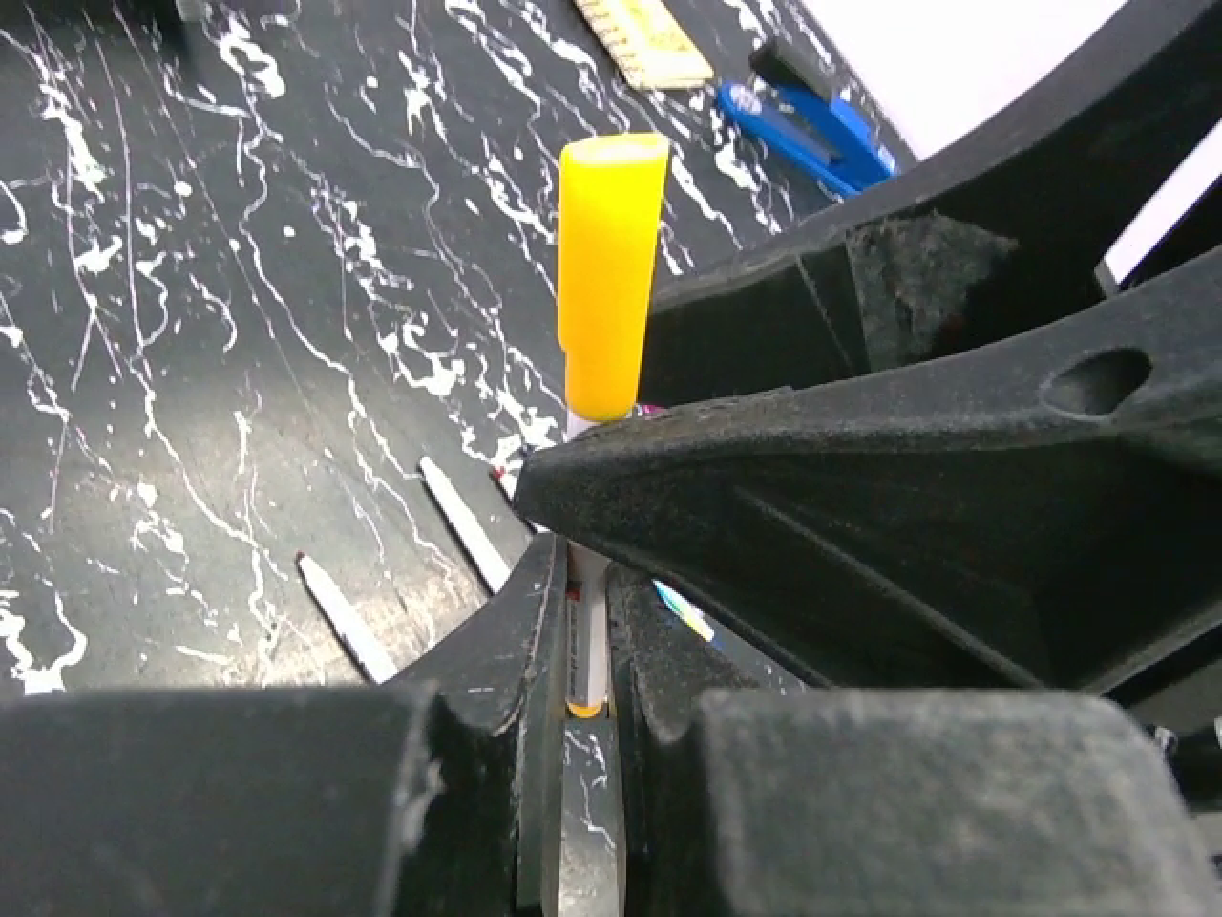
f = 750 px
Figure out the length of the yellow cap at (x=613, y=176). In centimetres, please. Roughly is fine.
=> 4
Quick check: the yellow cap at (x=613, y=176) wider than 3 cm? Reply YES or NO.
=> NO
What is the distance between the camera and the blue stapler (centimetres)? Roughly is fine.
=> 57
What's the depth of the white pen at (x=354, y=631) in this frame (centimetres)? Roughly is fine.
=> 29
